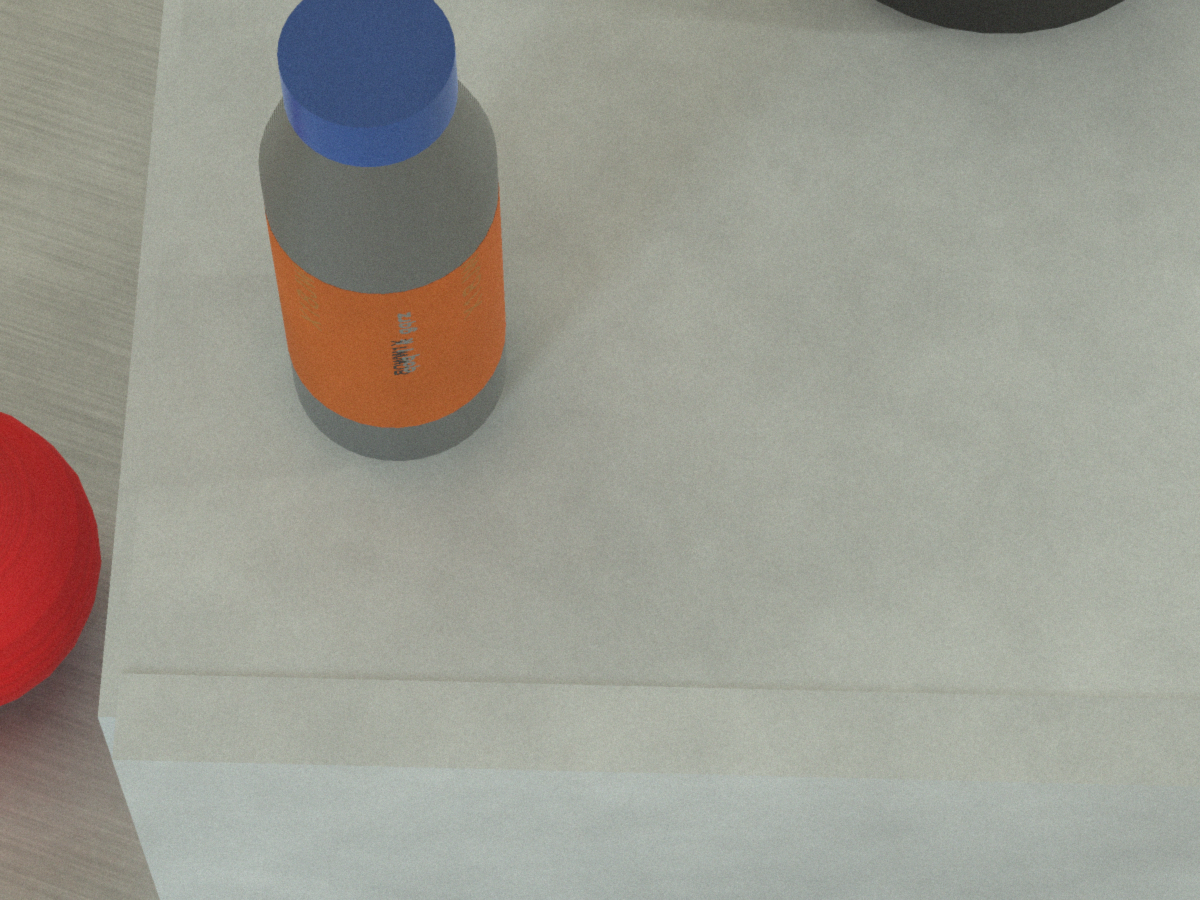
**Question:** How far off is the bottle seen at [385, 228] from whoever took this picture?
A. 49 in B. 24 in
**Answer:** B

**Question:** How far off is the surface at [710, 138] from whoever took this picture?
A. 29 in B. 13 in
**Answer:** A

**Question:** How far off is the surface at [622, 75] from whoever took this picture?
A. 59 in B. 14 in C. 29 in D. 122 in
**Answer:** C

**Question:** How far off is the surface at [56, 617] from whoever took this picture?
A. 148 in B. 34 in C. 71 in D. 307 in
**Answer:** B

